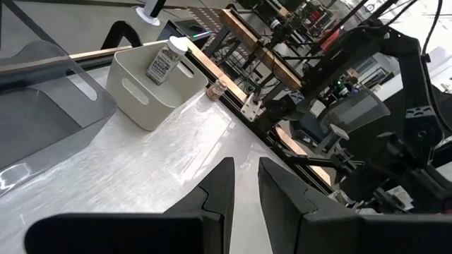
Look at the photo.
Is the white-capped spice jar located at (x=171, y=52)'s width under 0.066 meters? yes
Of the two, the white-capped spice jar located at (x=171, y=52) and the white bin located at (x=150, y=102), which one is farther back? the white-capped spice jar
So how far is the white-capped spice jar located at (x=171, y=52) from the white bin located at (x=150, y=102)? 0.157 meters
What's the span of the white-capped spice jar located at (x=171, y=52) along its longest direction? 0.114 meters
